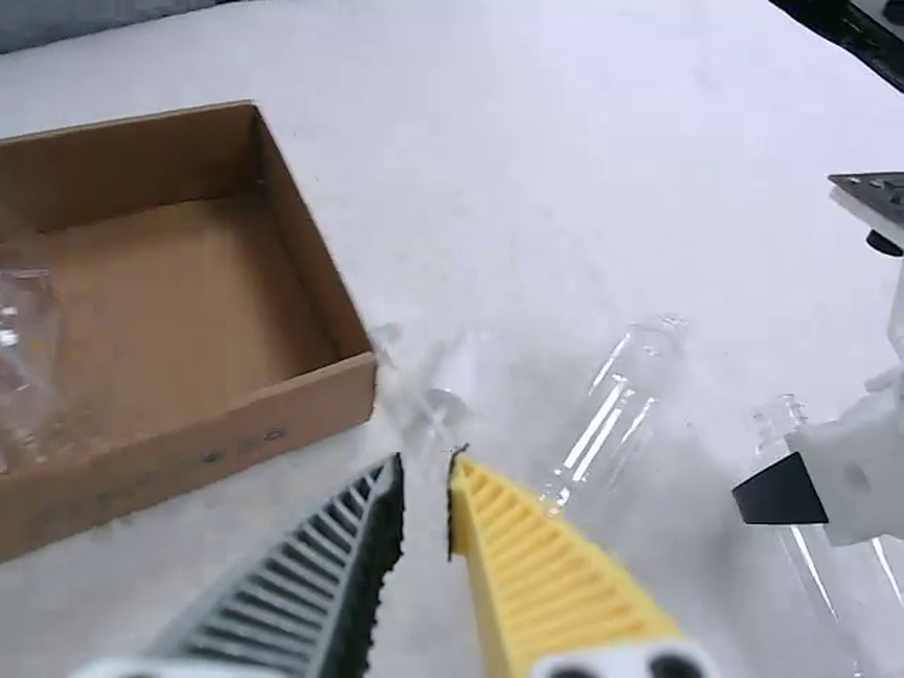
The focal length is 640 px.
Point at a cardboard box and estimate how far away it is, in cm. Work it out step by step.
Pixel: (170, 281)
Edges: (64, 131), (198, 486)
Size in the image = √((198 − 64)² + (486 − 131)²) = 379 px
Actual size ≈ 16.3 cm
Depth = focal length × actual size ÷ size in the image = 640 × 16.3 ÷ 379 = 27.5 cm
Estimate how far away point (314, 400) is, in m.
0.241
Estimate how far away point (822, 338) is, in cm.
34.9
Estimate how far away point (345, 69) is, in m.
0.397
